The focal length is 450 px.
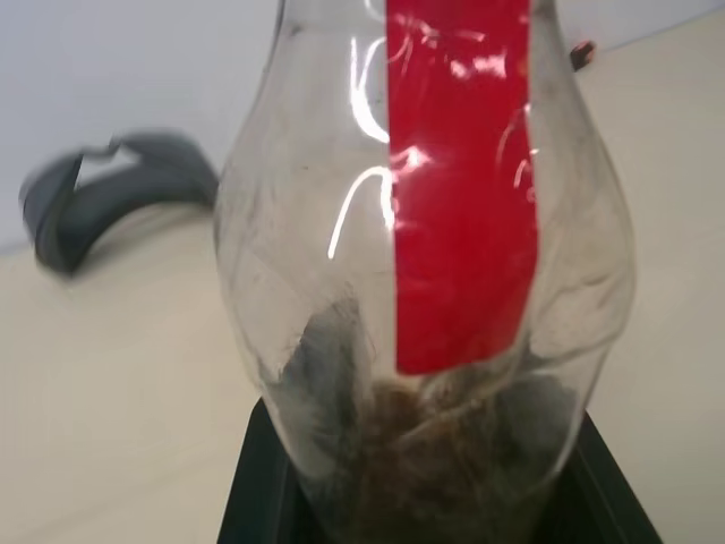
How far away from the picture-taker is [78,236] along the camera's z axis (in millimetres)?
364

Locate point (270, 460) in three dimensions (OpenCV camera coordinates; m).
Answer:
(-0.013, 0.026, 0.062)

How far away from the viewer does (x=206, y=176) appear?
401 millimetres

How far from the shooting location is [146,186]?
391 millimetres

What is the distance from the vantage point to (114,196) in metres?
0.380

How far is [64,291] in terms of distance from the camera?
345 millimetres

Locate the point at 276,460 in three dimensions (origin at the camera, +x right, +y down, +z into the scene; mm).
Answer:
(-12, 26, 62)

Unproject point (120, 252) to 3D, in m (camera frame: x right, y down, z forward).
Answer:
(-0.209, -0.018, 0.385)

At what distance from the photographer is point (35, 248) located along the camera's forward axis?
0.369 metres

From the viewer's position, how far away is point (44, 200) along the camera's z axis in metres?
0.355

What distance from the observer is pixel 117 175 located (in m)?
0.383

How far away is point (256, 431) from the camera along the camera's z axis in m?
0.067
